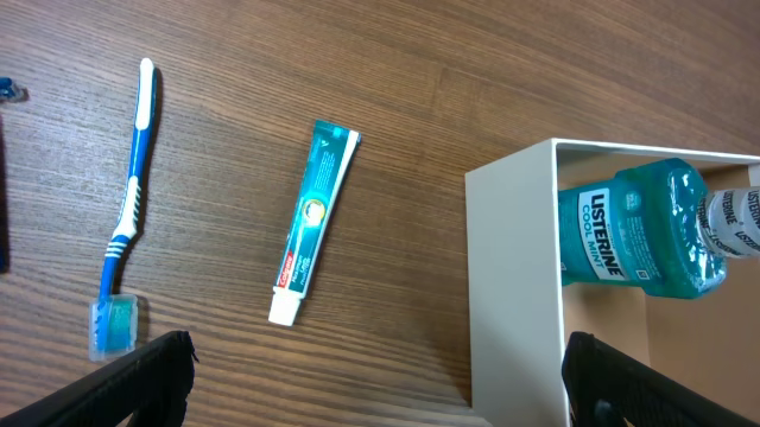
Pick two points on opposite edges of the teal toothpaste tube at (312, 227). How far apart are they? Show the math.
Actual size ≈ 14.2 cm
Endpoints: (288, 325), (339, 126)
Size in pixels = √((339 − 288)² + (325 − 126)²) = 205 px
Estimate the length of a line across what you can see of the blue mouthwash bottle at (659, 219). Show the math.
Actual size ≈ 7.0 cm
Endpoints: (659, 161), (659, 295)
Size in pixels = 295 − 161 = 134 px
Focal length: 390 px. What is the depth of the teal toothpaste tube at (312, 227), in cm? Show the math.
Distance from the camera = focal length × actual size ÷ size in pixels = 390 × 14.2 ÷ 205 = 27.0 cm
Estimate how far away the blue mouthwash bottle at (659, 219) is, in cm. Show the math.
Distance from the camera = focal length × actual size ÷ size in pixels = 390 × 7.0 ÷ 134 = 20.4 cm
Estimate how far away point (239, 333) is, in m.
0.25
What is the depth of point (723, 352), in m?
0.28
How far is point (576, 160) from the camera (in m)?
0.26
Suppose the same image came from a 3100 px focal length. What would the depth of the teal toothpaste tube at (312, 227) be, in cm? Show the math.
Distance from the camera = focal length × actual size ÷ size in pixels = 3100 × 14.2 ÷ 205 = 214.7 cm
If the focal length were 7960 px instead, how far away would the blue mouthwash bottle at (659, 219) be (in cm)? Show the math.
Distance from the camera = focal length × actual size ÷ size in pixels = 7960 × 7.0 ÷ 134 = 415.8 cm
